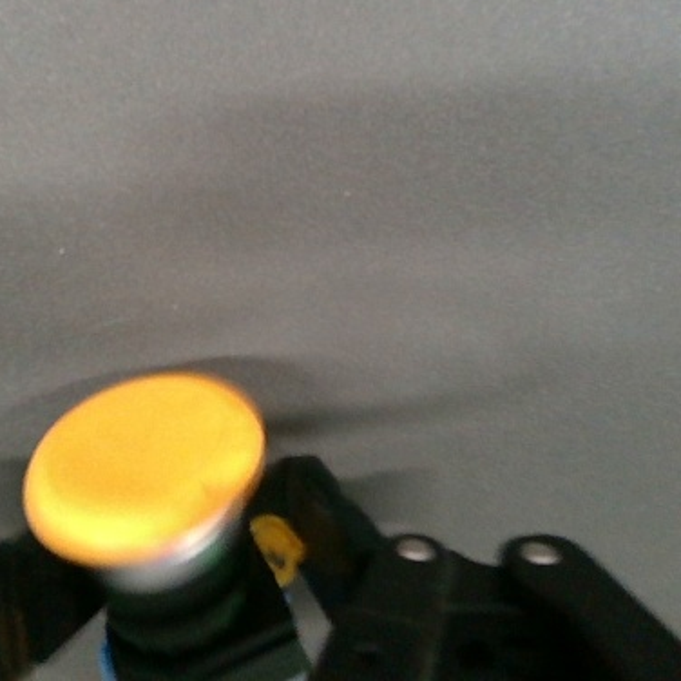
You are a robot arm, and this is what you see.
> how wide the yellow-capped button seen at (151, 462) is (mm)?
About 42 mm
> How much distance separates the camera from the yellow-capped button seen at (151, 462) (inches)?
About 4.7 in
